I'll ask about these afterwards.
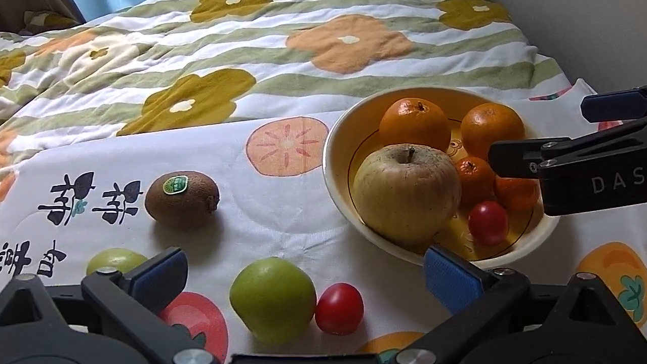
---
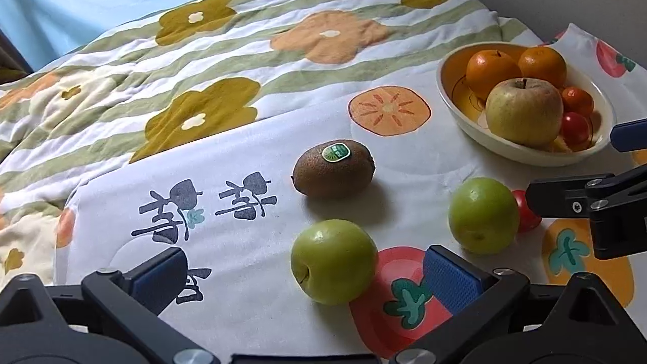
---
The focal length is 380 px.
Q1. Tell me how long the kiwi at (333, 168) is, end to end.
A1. About 0.066 m

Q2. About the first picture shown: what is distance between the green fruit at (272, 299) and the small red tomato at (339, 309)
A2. About 0.043 m

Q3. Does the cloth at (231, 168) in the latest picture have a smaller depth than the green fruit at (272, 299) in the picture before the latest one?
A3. No

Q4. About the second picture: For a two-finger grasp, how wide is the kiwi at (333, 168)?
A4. About 0.046 m

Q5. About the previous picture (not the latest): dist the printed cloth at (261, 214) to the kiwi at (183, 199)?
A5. About 0.064 m

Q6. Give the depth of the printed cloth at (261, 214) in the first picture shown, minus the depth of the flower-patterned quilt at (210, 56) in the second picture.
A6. -0.593 m

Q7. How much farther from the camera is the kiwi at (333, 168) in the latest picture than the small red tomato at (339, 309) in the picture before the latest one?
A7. 0.067 m

